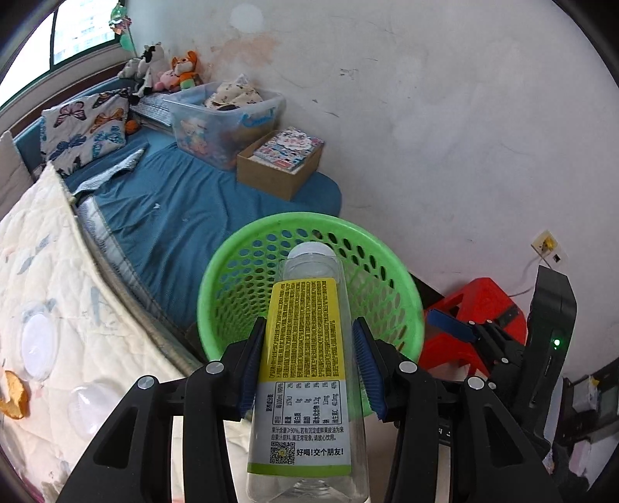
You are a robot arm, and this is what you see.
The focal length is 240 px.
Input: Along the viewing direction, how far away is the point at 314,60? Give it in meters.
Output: 0.592 meters
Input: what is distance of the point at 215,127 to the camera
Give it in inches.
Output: 25.6 inches
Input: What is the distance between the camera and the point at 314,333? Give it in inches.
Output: 3.9 inches
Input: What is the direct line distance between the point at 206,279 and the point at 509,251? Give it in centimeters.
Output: 91.3 centimeters
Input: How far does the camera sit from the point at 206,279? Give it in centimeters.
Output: 24.5 centimeters
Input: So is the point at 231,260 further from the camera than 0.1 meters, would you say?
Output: yes
